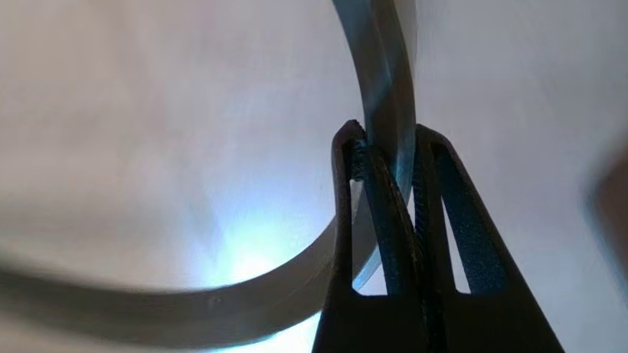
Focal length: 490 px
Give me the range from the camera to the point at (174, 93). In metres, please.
The distance between the lens and the point at (174, 93) is 0.191 m.
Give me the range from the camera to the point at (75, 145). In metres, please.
The distance between the lens and the point at (75, 145) is 0.211 m.
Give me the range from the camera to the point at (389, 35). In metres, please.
The distance between the lens and the point at (389, 35) is 0.112 m.
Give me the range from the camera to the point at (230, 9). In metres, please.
The distance between the lens and the point at (230, 9) is 0.164 m.
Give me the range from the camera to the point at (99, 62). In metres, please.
The distance between the lens and the point at (99, 62) is 0.180 m.
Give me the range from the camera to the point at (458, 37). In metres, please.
The distance between the lens and the point at (458, 37) is 0.172 m.
